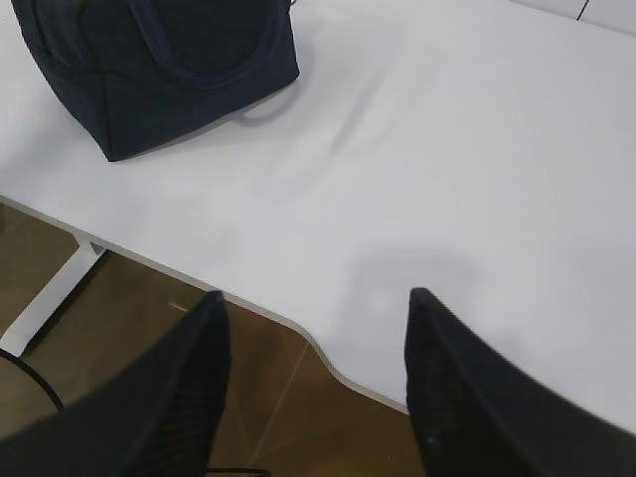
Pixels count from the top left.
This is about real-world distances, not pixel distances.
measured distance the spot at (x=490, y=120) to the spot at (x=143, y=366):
21 inches.
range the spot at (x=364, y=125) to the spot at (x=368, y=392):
11 inches.
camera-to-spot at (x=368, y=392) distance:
14 inches.
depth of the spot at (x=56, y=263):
48 inches.
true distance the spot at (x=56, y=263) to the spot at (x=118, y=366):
13 inches.
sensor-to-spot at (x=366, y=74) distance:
23 inches.
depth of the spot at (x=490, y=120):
21 inches.
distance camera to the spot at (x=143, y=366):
3 inches.
